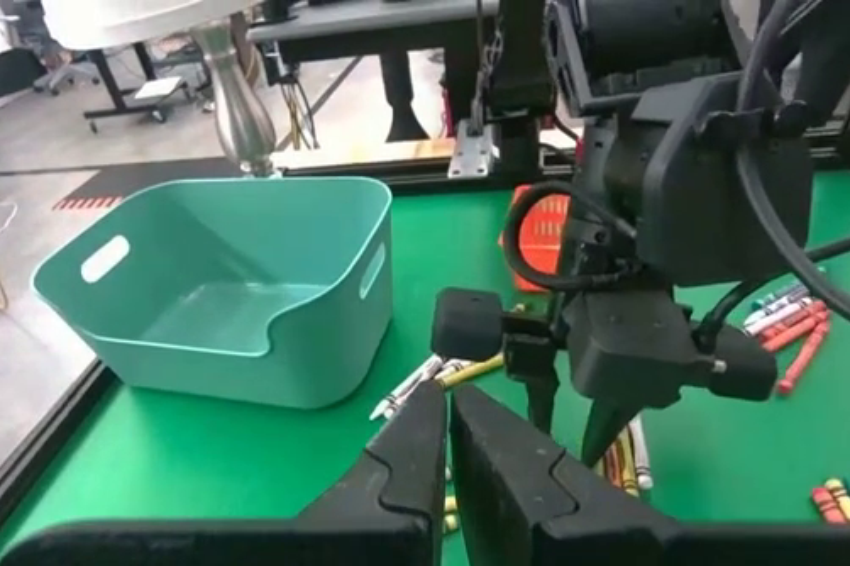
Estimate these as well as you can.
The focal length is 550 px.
To blur out the orange-red crayon at <816, 339> for privacy, which half of the image can stay sharp, left or right? Answer: Left
From the camera's perspective, if the gripper moves sideways to knock the orange-red crayon at <816, 339> aside, is the gripper side farthest from the orange-red crayon at <816, 339> its right or left? Answer: Left
